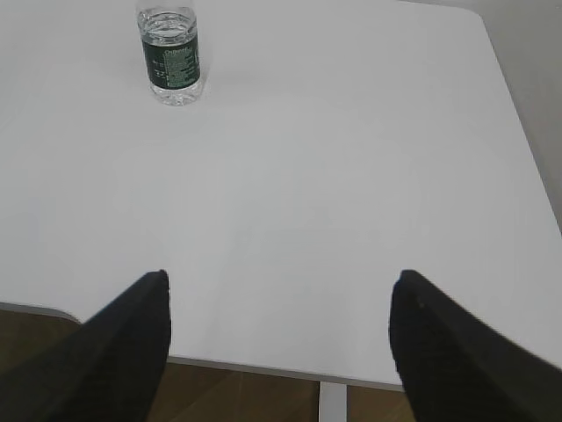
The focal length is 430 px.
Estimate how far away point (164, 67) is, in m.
0.46
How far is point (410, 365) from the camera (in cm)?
10.7
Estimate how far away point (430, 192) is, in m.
0.45
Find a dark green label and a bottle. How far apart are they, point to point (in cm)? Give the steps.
Dark green label: pixel (172, 66), depth ≈ 46.1 cm
Bottle: pixel (167, 22), depth ≈ 43.2 cm
Gap in the image plane ≈ 3.5 cm
Depth gap = 46.1 - 43.2 = 2.9 cm
Distance = √(gap in the image plane² + depth gap²) = √(3.5² + 2.9²) = 4.5 cm
